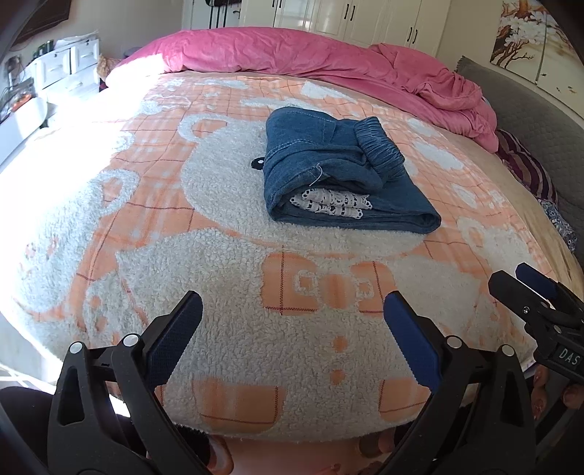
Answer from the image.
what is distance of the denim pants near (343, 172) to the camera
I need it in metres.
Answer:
0.16
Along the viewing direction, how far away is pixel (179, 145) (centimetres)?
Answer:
25
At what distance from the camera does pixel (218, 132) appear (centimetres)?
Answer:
29
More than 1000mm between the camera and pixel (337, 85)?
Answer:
no
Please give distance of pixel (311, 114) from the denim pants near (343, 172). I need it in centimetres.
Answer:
14
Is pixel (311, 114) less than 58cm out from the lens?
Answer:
yes
